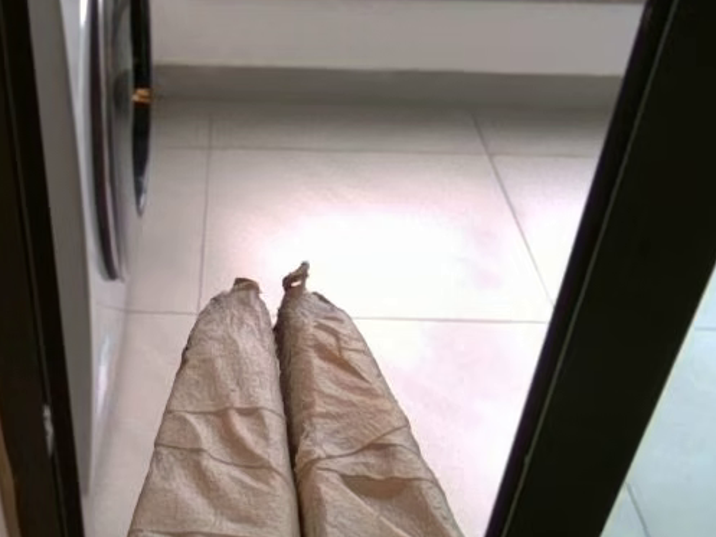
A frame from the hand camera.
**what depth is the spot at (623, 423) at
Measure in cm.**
Roughly 73.2 cm.

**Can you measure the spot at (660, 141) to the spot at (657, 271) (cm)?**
Around 9.3 cm, point to point.

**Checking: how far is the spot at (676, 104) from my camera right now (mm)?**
Somewhere near 590 mm.

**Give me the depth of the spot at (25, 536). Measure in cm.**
Roughly 75.9 cm from the viewpoint.

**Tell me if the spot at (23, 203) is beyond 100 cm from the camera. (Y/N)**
N.

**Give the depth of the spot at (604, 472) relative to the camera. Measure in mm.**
Around 764 mm.

